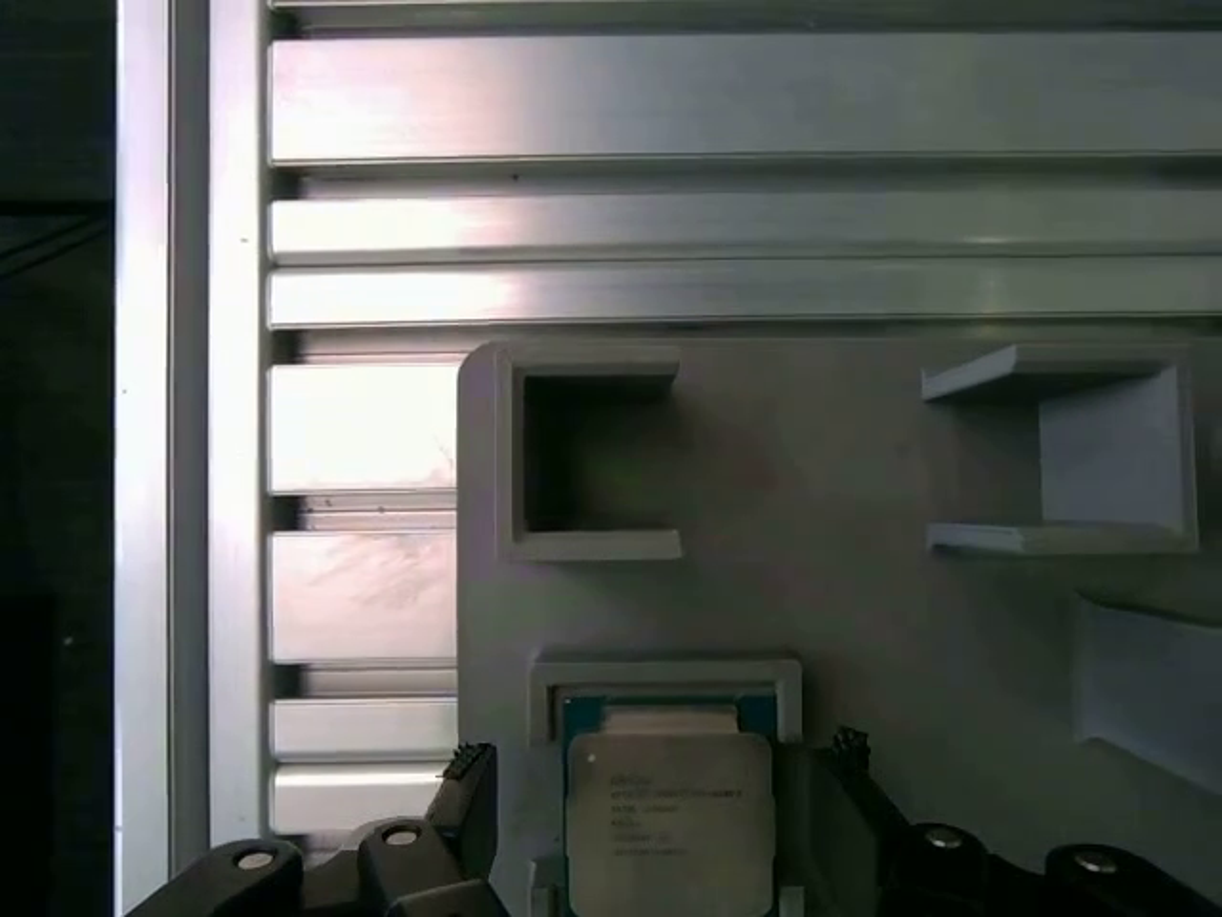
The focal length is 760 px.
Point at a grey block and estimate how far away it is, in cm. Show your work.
Position in the image: (1114, 405)
Edge pixels: (1058, 346), (1062, 554)
Size in the image = sqrt((1062 - 1058)**2 + (554 - 346)**2) = 208 px
Actual size ~ 3.8 cm
Depth = focal length * actual size / size in the image = 760 * 3.8 / 208 = 13.9 cm
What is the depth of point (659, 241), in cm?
18.3
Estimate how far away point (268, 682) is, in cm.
18.0
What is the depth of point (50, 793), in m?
1.005
